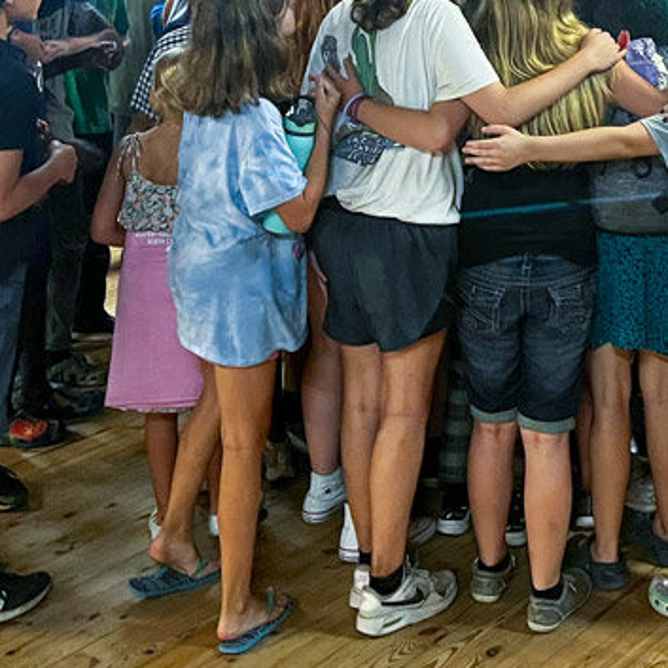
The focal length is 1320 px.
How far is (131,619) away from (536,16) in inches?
62.2

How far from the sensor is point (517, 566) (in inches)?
126

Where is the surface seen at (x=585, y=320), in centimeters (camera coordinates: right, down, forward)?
(53, -3, 275)

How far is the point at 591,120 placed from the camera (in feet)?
8.71

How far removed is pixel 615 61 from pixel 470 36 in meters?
0.31

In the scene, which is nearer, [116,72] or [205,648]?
[205,648]

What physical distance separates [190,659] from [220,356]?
647mm

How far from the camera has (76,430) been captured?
4131 millimetres

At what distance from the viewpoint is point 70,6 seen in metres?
4.06

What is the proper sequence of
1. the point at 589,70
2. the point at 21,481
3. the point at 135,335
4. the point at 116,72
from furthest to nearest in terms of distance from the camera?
the point at 116,72 > the point at 21,481 > the point at 135,335 > the point at 589,70

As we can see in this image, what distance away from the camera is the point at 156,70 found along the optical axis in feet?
9.60

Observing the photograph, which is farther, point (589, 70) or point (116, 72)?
point (116, 72)

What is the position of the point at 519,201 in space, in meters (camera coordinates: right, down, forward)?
(0.38, -0.27, 2.70)

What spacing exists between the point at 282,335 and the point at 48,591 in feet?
2.94

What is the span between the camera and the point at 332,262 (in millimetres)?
2797

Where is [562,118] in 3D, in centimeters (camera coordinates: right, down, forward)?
(46, -43, 264)

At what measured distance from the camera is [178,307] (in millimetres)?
2782

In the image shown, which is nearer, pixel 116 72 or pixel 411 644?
pixel 411 644

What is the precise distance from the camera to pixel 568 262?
270 centimetres

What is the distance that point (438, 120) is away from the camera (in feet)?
8.59

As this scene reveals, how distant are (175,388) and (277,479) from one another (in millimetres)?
741

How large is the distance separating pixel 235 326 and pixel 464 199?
55cm

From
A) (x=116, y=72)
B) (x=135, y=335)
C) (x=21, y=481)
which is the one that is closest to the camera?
(x=135, y=335)
